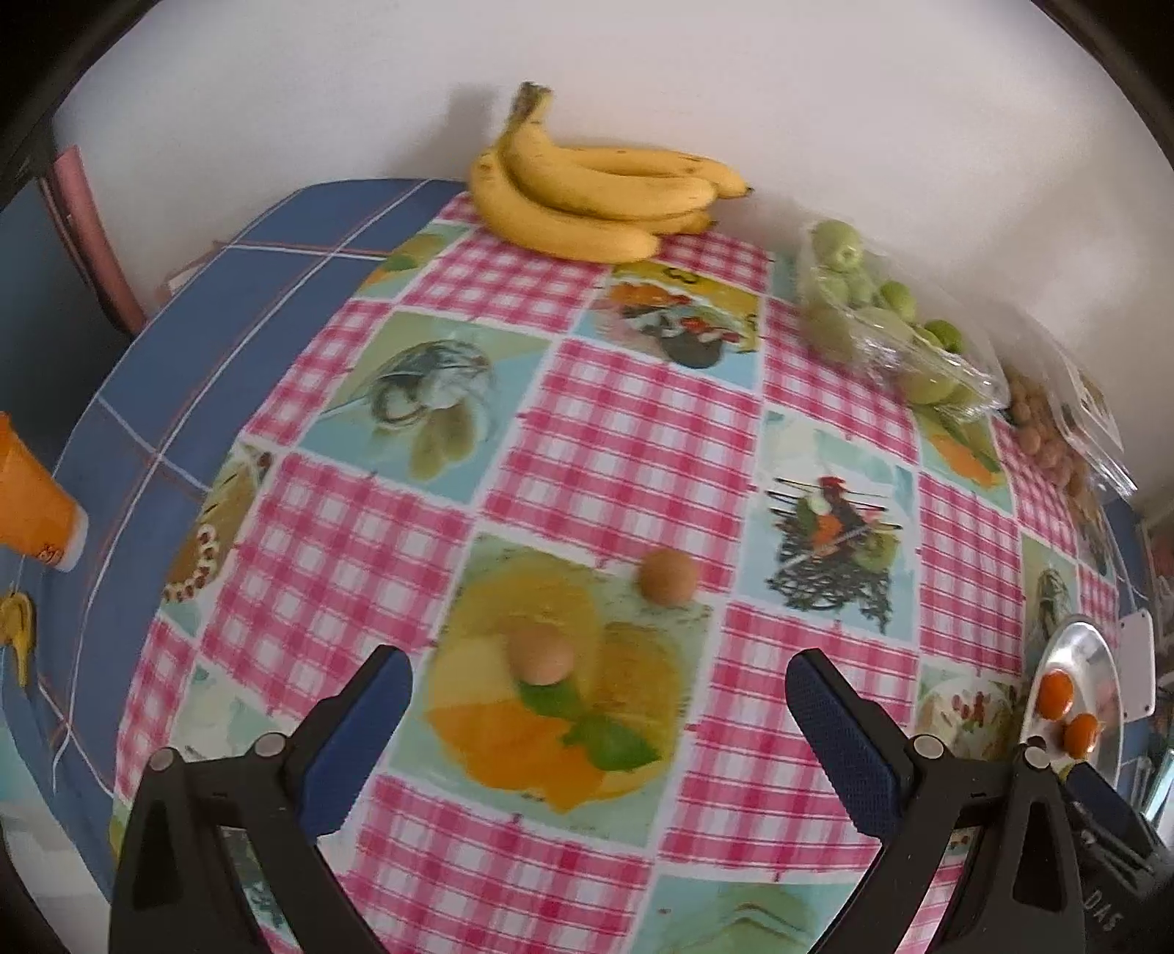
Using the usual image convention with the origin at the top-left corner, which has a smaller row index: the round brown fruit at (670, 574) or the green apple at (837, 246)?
the green apple

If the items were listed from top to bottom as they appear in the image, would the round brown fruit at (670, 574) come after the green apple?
yes

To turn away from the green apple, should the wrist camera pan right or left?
left

